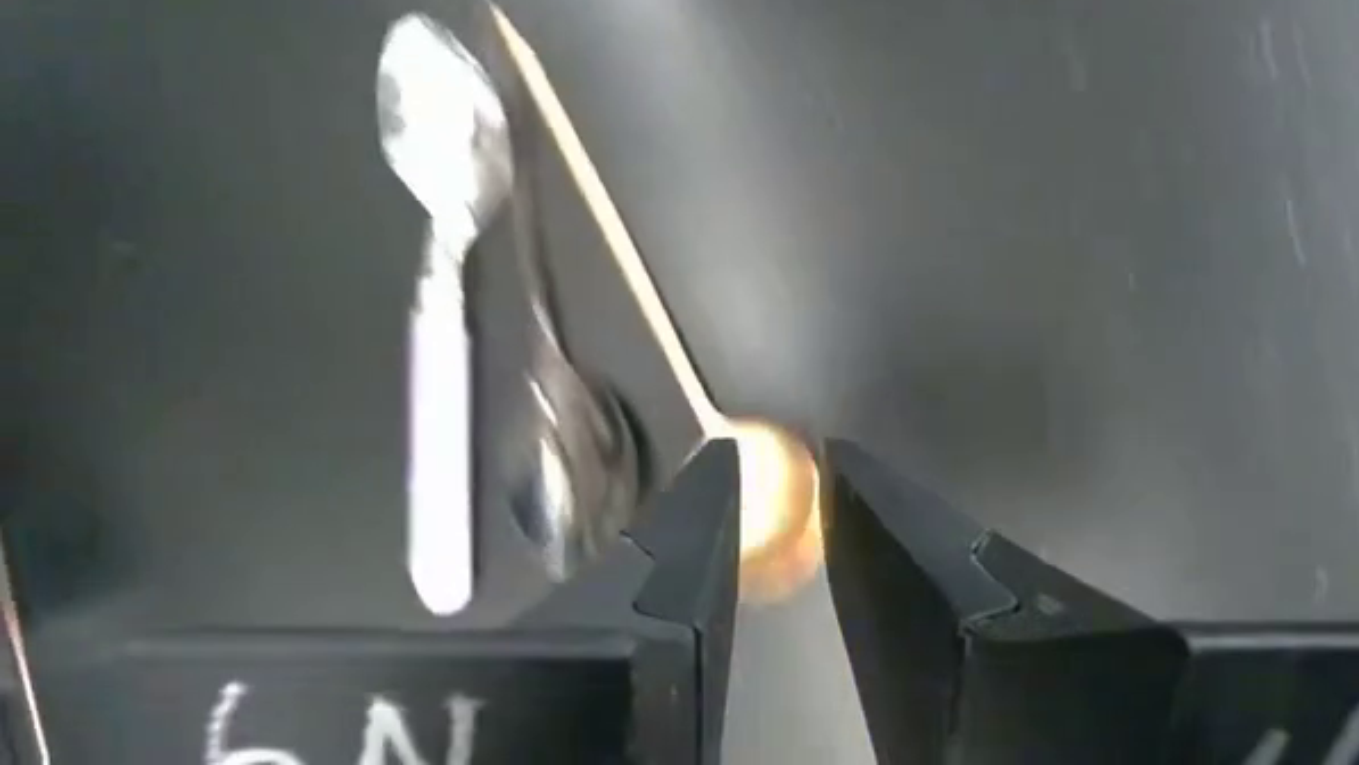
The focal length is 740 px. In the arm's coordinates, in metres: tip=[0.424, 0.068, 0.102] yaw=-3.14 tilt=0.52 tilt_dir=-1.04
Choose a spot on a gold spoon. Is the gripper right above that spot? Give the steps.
Gold spoon: pixel (615, 217)
Where the gripper would land: (867, 449)
Error right in the picture ≈ -0.072 m
Error up in the picture ≈ 0.067 m
Picture right, in the arm's axes = (cos(yaw), sin(yaw)) = (cos(-3.14), sin(-3.14)) = (-1.000, -0.002)
Picture up, in the arm's axes = (-sin(yaw), cos(yaw)) = (0.002, -1.000)
Move = error right · picture right + error up · picture up = -0.072 · (-1.000, -0.002) + 0.067 · (0.002, -1.000) = (0.072, -0.067) m
Target = tip + move = (0.424, 0.068) + (0.072, -0.067) = (0.496, 0.001) m
Distance to move = √(0.072² + (-0.067)²) = 0.098 m
Lined up (within 0.02 m)? 0.098 ≥ 0.02, so no
